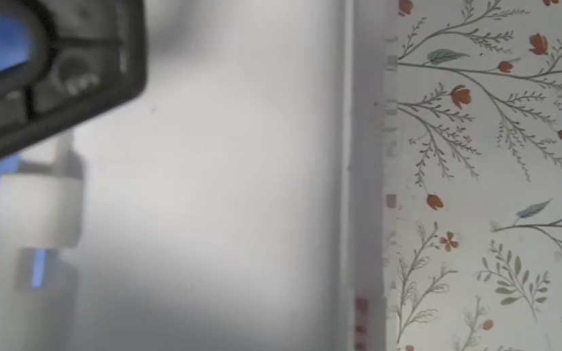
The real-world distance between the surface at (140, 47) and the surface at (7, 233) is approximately four centimetres.
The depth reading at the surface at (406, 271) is thirty-one centimetres.
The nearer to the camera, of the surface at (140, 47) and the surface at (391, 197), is the surface at (140, 47).
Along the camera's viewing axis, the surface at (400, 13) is thirty-three centimetres out.
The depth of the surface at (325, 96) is eight centimetres.
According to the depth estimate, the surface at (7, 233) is seven centimetres from the camera.
